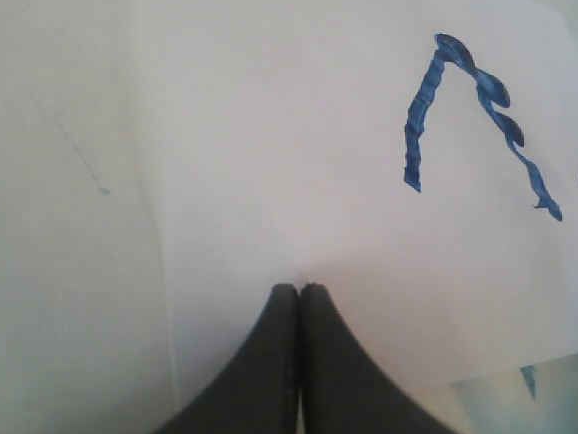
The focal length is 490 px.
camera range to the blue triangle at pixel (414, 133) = 189 mm
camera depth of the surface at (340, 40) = 188 mm
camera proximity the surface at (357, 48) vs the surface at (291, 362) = The surface at (291, 362)
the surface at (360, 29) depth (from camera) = 197 mm
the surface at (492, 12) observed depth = 265 mm
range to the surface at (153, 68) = 138 mm
